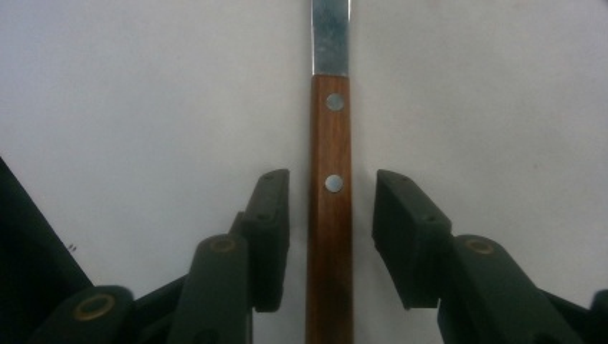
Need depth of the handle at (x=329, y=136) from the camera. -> That's 9.0 centimetres.
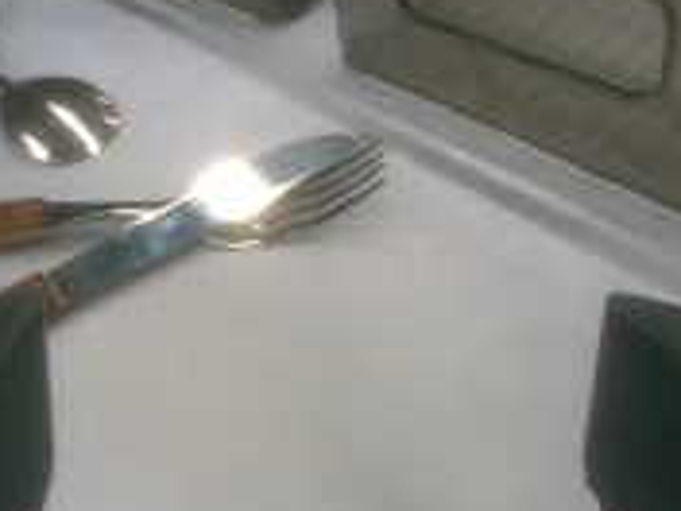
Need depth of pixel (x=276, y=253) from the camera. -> That's 24.2 centimetres.
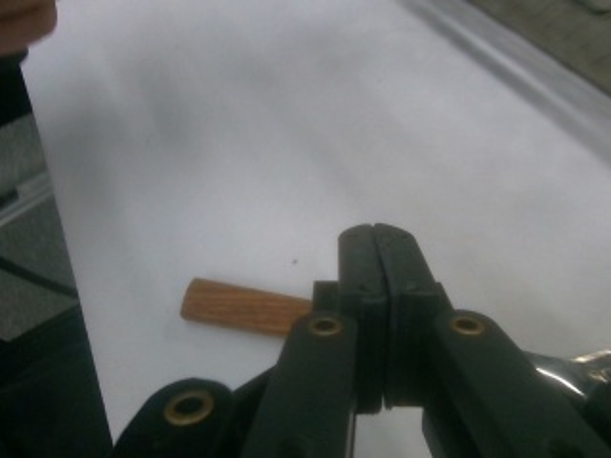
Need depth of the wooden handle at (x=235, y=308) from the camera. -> That's 15.7 centimetres.
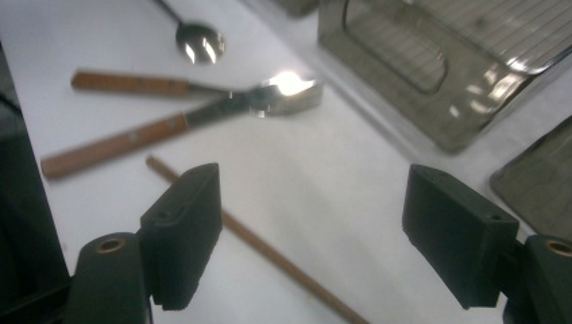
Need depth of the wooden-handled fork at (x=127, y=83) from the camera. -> That's 22.9 centimetres.
